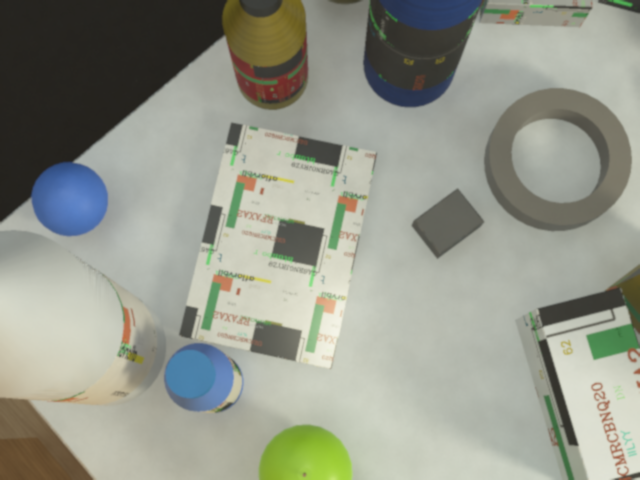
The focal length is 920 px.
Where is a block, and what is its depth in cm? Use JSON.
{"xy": [447, 223], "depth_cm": 70.5}
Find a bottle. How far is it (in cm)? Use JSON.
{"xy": [203, 379], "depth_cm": 57.4}
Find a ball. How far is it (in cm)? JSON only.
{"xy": [69, 199], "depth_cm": 67.5}
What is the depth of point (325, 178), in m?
0.72
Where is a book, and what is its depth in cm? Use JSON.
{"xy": [279, 245], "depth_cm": 71.1}
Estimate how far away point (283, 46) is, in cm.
63.6
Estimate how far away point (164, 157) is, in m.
0.74
